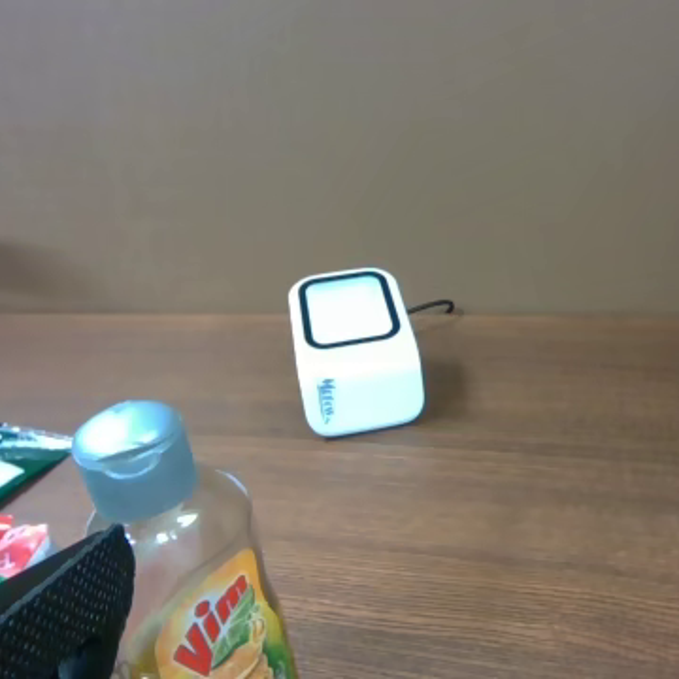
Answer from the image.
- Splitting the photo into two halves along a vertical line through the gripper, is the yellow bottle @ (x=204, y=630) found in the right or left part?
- Left
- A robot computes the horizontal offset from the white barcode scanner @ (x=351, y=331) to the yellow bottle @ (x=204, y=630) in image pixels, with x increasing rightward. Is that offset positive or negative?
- Negative
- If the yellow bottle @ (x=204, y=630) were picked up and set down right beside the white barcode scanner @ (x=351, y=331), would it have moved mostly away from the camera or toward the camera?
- Away from the camera
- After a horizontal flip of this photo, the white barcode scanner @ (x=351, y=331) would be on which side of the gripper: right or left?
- Right
